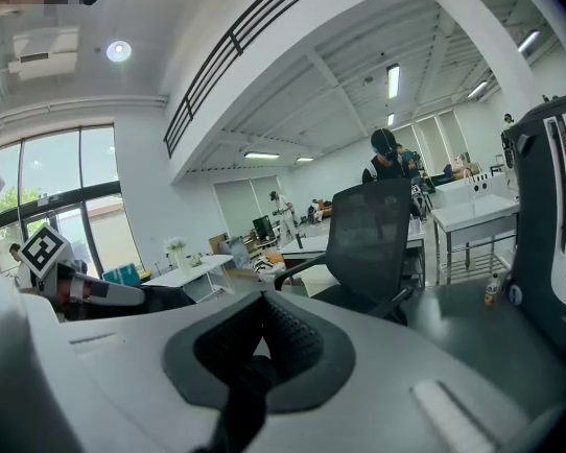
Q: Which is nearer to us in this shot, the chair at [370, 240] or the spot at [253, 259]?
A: The chair at [370, 240].
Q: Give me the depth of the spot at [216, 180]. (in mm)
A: Around 4382 mm.
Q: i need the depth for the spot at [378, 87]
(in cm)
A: Around 232.0 cm.
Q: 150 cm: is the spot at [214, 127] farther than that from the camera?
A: Yes.
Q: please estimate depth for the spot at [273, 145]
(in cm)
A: Around 387.7 cm.
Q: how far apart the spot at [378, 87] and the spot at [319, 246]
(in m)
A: Around 3.468 m.
